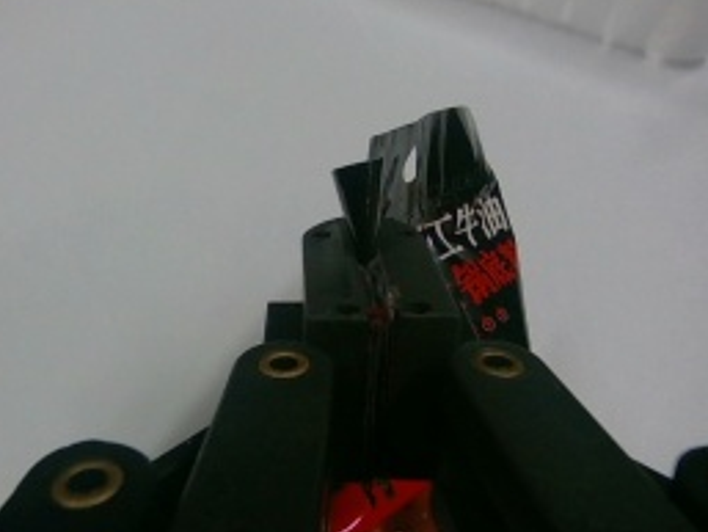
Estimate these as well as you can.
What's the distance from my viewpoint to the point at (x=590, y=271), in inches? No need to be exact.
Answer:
Approximately 10 in.
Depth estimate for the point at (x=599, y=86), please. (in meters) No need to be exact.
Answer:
Approximately 0.34 m.
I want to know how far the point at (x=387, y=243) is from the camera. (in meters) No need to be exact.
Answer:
Approximately 0.10 m.
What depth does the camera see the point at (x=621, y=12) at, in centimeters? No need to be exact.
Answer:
Approximately 34 cm.
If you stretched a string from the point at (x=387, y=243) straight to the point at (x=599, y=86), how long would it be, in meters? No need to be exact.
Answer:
Approximately 0.29 m.
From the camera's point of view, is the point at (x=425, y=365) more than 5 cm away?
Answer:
Yes.
